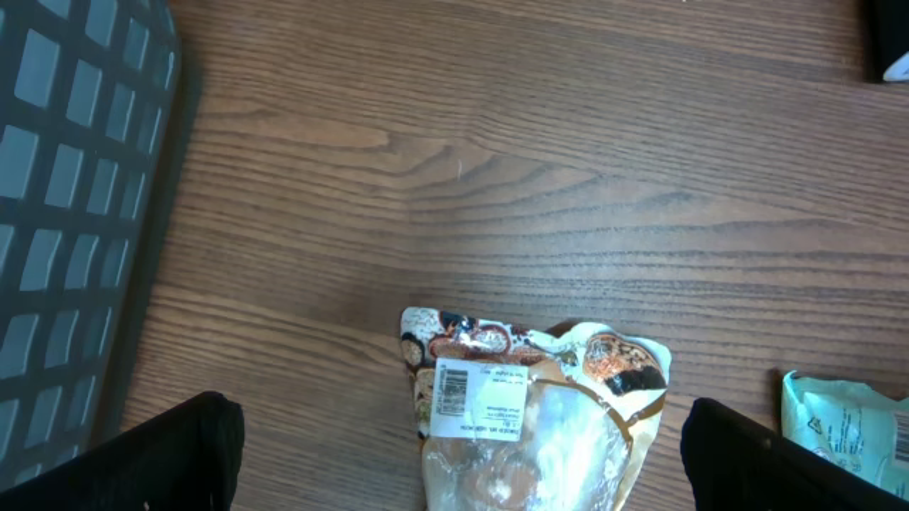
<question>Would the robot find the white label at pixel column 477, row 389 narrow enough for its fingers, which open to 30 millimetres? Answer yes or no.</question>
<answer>no</answer>
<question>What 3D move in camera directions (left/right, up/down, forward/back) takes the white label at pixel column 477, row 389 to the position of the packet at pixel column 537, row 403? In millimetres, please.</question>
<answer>right: 32; down: 10; forward: 8</answer>
